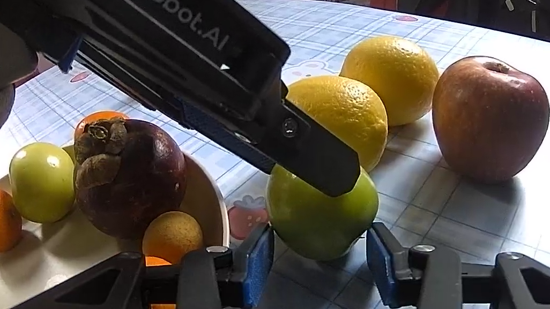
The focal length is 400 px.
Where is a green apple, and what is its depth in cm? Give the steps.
Pixel: (315, 224)
Edges: (267, 212), (375, 215)
Span in pixels = √((375 − 267)² + (215 − 212)²) = 108 px
Real span ≈ 3.8 cm
Distance from the camera = focal length × real span / span in pixels = 400 × 3.8 / 108 = 14.1 cm
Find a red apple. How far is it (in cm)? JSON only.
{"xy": [491, 111], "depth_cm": 16.7}
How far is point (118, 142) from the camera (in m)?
0.16
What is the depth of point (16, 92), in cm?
40.2
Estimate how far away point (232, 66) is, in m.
0.08
